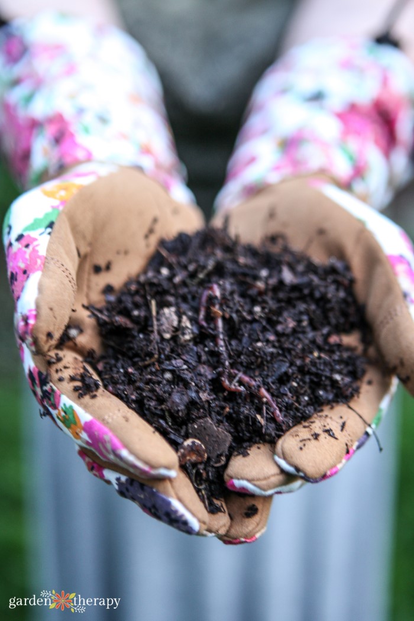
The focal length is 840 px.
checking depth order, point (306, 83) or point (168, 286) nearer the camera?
point (168, 286)
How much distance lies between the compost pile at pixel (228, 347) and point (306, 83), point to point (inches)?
7.6 inches
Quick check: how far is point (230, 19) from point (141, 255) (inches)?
8.1 inches
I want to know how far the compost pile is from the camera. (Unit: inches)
14.0 inches
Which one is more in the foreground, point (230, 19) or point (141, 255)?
point (141, 255)
